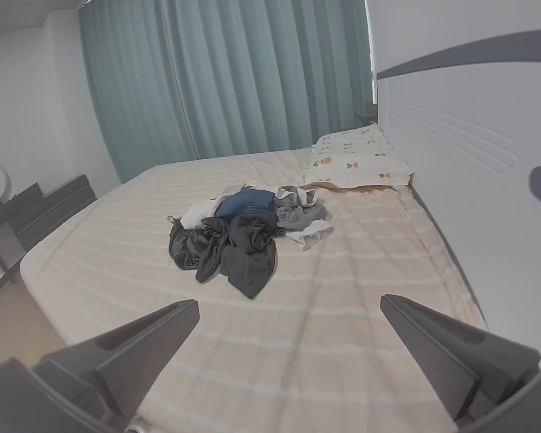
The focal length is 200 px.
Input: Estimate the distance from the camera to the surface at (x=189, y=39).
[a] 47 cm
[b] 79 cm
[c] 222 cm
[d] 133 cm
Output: d
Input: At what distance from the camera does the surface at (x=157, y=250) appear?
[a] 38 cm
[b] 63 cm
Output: b
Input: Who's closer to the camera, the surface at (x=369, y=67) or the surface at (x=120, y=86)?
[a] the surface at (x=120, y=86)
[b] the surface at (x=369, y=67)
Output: b
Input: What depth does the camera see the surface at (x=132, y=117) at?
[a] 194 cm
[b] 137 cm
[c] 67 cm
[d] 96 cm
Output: a
